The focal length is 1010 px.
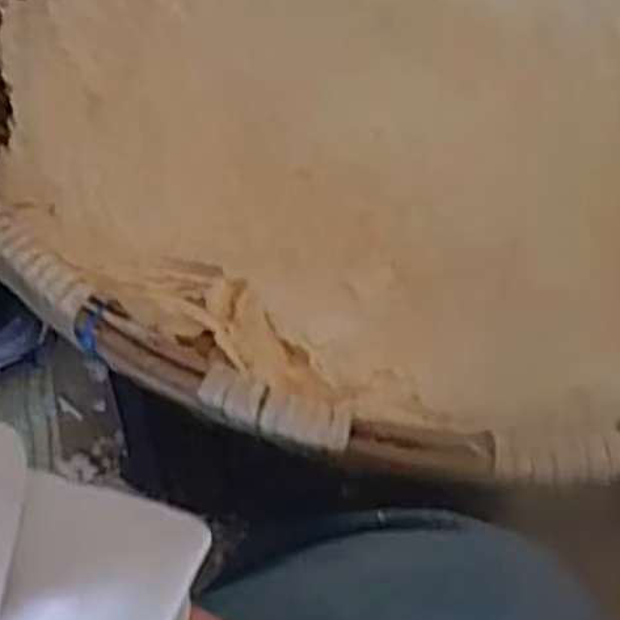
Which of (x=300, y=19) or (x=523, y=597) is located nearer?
(x=523, y=597)

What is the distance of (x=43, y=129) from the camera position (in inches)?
25.71

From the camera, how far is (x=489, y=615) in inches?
15.01

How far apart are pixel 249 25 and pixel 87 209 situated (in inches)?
7.80

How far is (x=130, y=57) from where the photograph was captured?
2.346 feet

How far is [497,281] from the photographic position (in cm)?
65.2

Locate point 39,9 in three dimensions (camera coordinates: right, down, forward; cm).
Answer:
(-18.2, -20.1, 69.7)

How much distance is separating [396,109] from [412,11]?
105 millimetres

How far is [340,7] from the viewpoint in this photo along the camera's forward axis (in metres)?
0.75

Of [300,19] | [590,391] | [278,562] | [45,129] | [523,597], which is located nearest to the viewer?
[523,597]

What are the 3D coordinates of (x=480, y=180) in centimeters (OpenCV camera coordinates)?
(11.5, -8.7, 69.2)

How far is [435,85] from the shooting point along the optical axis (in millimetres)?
723

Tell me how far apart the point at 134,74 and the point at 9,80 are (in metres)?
0.09

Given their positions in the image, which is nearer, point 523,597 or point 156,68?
point 523,597

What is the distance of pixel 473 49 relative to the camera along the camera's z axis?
2.468 ft

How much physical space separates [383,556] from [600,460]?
0.396 feet

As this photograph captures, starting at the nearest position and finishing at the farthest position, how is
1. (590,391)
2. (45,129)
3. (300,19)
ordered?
(590,391) → (45,129) → (300,19)

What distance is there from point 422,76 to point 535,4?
11.4 cm

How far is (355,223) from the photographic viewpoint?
65.4cm

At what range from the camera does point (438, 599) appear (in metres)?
0.39

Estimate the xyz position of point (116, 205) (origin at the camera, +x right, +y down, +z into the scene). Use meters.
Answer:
(-0.124, -0.066, 0.654)

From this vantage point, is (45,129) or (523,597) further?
(45,129)

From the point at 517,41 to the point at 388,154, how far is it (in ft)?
0.52
